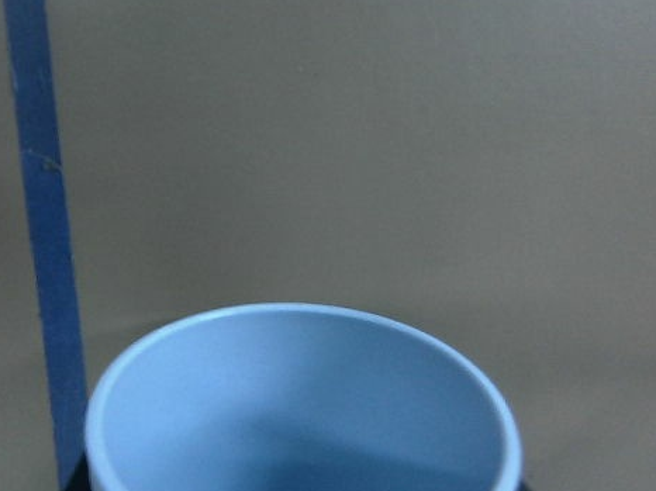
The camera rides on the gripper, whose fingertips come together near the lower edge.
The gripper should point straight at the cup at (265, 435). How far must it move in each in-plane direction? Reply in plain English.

Just 0.2 inches to the left and 0.5 inches up.

